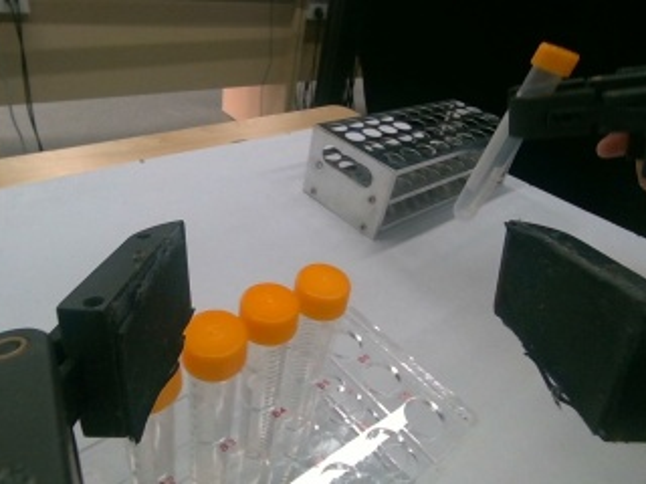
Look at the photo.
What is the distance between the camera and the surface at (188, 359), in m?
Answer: 0.129m
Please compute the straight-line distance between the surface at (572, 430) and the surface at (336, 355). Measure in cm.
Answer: 17.4cm
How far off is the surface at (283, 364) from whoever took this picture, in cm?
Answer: 16.2cm
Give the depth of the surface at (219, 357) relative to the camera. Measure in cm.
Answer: 12.9cm
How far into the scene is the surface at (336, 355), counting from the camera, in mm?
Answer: 202mm
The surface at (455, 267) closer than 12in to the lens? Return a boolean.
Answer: false
